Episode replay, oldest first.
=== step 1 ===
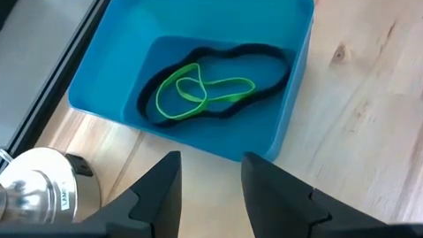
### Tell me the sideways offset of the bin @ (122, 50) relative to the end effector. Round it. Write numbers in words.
Left: eight centimetres

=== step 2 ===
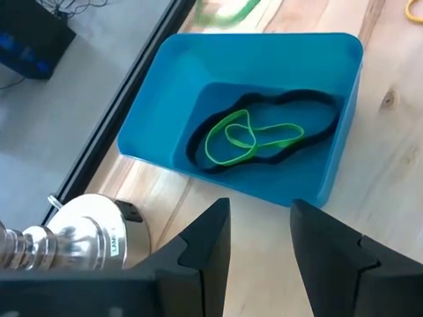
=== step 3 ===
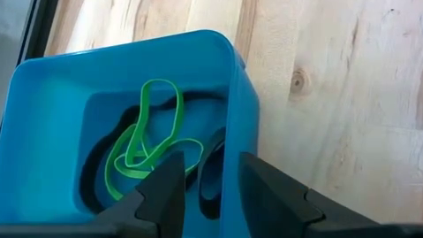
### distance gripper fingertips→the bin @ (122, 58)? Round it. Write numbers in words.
Ten centimetres

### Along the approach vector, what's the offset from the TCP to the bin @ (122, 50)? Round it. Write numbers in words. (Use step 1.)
Twenty centimetres

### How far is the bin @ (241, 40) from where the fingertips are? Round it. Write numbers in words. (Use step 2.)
Eighteen centimetres

